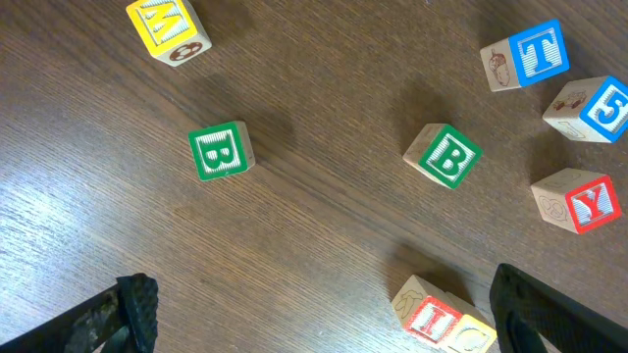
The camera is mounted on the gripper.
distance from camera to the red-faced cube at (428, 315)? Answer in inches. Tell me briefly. Depth: 8.3 inches.
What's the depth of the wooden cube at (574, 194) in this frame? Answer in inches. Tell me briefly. It's about 7.8 inches away.
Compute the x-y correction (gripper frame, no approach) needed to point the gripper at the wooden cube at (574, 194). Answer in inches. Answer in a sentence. It's 6.5 inches to the right and 1.0 inches down in the gripper's frame.
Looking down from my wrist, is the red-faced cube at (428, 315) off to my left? No.
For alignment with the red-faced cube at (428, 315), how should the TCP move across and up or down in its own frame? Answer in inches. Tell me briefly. You'd move 3.0 inches to the right and 4.0 inches down.
